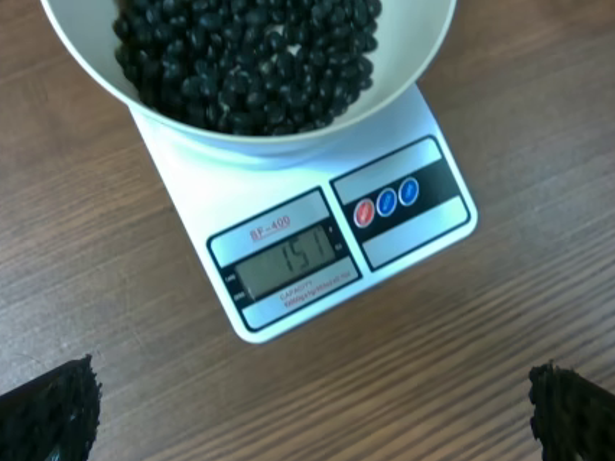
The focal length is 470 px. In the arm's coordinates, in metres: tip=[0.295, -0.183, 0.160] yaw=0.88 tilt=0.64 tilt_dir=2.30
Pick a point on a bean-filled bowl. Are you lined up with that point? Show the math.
Bean-filled bowl: pixel (256, 51)
Spot straight below the gripper: (289, 335)
Offset right in the image ≈ -0.022 m
Offset up in the image ≈ 0.143 m
Image right, in the arm's axes = (cos(yaw), sin(yaw)) = (cos(0.88), sin(0.88)) = (0.637, 0.771)
Image up, in the arm's axes = (-sin(yaw), cos(yaw)) = (-0.771, 0.637)
Move = offset right × image right + offset up × image up = -0.022 × (0.637, 0.771) + 0.143 × (-0.771, 0.637) = (-0.124, 0.074) m
Target = tip + move = (0.295, -0.183) + (-0.124, 0.074) = (0.171, -0.109) m
Distance to move = √((-0.124)² + 0.074²) = 0.144 m
Lined up (within 0.02 m)? 0.144 ≥ 0.02, so no
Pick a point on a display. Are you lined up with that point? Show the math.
Display: pixel (303, 252)
Spot straight below the gripper: (289, 335)
Offset right in the image ≈ 0.006 m
Offset up in the image ≈ 0.046 m
Image right, in the arm's axes = (cos(yaw), sin(yaw)) = (cos(0.88), sin(0.88)) = (0.637, 0.771)
Image up, in the arm's axes = (-sin(yaw), cos(yaw)) = (-0.771, 0.637)
Move = offset right × image right + offset up × image up = 0.006 × (0.637, 0.771) + 0.046 × (-0.771, 0.637) = (-0.032, 0.034) m
Target = tip + move = (0.295, -0.183) + (-0.032, 0.034) = (0.263, -0.149) m
Distance to move = √((-0.032)² + 0.034²) = 0.047 m
Lined up (within 0.02 m)? 0.047 ≥ 0.02, so no
